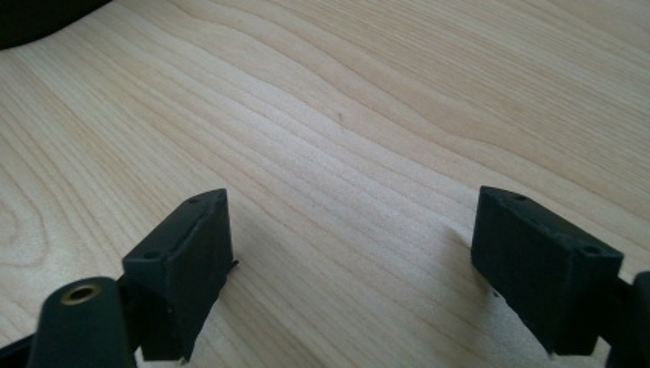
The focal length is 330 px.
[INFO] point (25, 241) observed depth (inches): 4
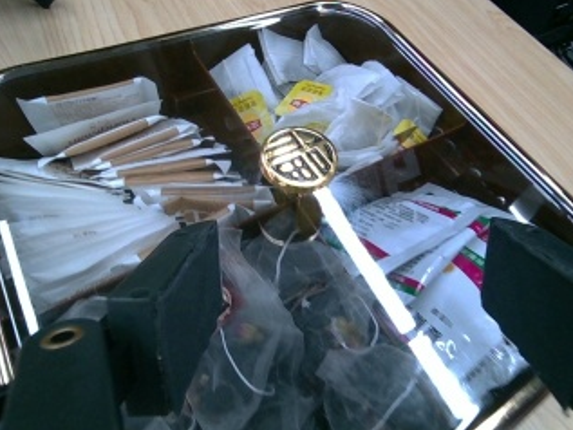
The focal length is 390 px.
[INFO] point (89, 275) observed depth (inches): 6
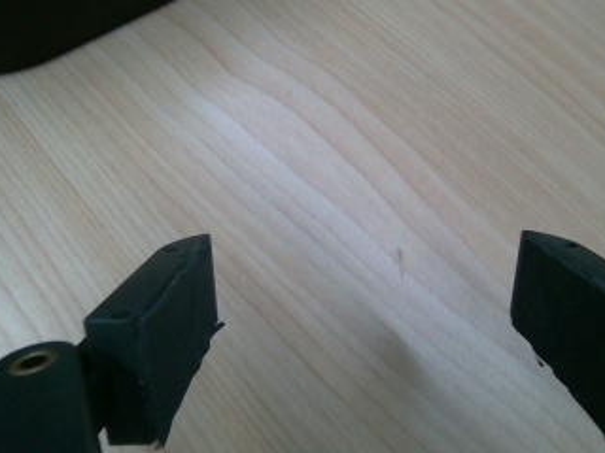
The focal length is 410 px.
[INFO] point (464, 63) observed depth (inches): 7
